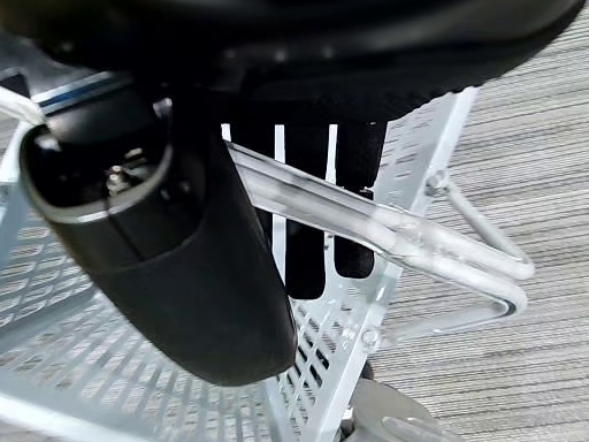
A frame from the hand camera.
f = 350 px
**Give me the depth of the point at (x=425, y=191).**
208 mm

**How far away from the viewer does the point at (x=219, y=279) sit?**
71 mm

**Compare the point at (x=247, y=310) with the point at (x=535, y=435): which one is closer to the camera?**
The point at (x=247, y=310)

**Compared with the point at (x=231, y=402), is the point at (x=579, y=335) farther from the camera?**
Yes

**At what distance from the camera does the point at (x=342, y=230) appear?**
108 mm

**How far off is the point at (x=579, y=335) from the point at (x=247, y=310)?**
656 mm

**If I drew a straight line from the point at (x=425, y=191) to the point at (x=342, y=230), how long would it be?**
119 mm

